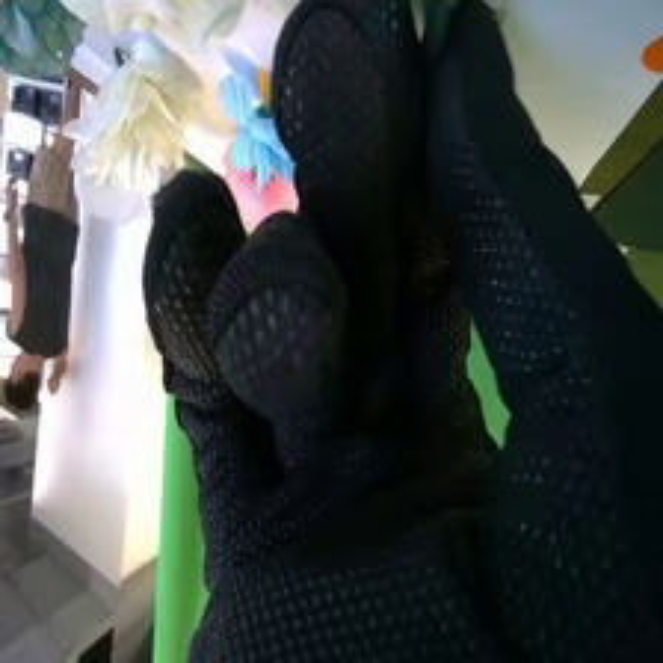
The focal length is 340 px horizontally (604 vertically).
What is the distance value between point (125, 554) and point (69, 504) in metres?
0.589

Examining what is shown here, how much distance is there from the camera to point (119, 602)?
2.899 meters

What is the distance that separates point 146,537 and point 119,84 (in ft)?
11.659

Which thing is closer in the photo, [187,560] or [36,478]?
[187,560]

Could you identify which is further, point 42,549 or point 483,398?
point 42,549

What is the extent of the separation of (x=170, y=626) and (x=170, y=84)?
38.75 inches

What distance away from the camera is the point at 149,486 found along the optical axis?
304.7cm

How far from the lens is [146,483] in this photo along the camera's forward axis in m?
3.009

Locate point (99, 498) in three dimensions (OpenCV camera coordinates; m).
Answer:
(-2.056, 0.836, 2.891)

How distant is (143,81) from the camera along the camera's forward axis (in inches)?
6.28

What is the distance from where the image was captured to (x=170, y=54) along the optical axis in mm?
162

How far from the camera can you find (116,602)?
2.871 m

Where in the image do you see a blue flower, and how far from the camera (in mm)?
(256, 110), 152 mm

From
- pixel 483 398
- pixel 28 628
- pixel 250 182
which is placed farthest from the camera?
pixel 28 628

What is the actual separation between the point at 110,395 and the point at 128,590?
100.6 cm

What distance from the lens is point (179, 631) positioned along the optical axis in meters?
0.911

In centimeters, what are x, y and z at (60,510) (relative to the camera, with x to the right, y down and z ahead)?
(-245.6, 91.8, 296.7)

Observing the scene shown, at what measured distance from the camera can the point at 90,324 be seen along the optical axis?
115.11 inches
